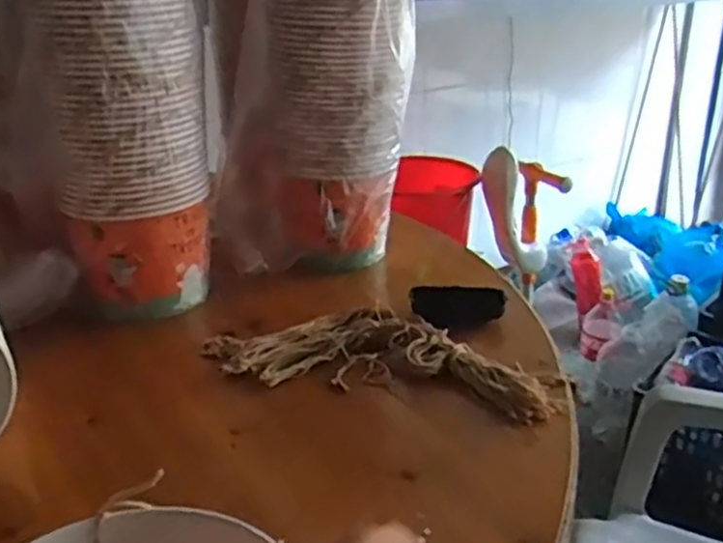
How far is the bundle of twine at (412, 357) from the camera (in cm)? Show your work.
Opposite edges: (202, 348), (563, 402)
True span ≈ 38.1 cm
Span in the image = √((563 − 202)² + (402 − 348)²) = 365 px
Focal length ≈ 730 px
Depth = focal length × true span ÷ span in the image = 730 × 38.1 ÷ 365 = 76.2 cm
